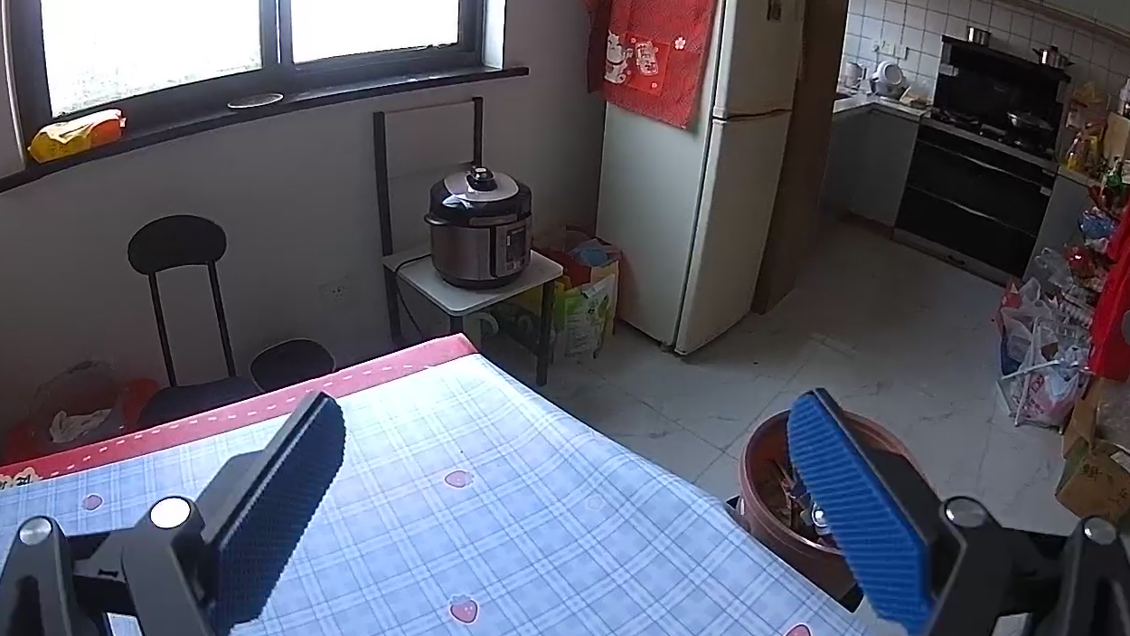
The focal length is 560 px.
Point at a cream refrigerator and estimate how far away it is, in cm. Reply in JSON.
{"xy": [685, 199], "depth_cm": 172.1}
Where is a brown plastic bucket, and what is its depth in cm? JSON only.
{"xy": [821, 563], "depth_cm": 49.2}
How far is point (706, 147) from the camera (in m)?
1.609
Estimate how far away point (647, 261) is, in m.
1.907
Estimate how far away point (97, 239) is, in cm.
95.0
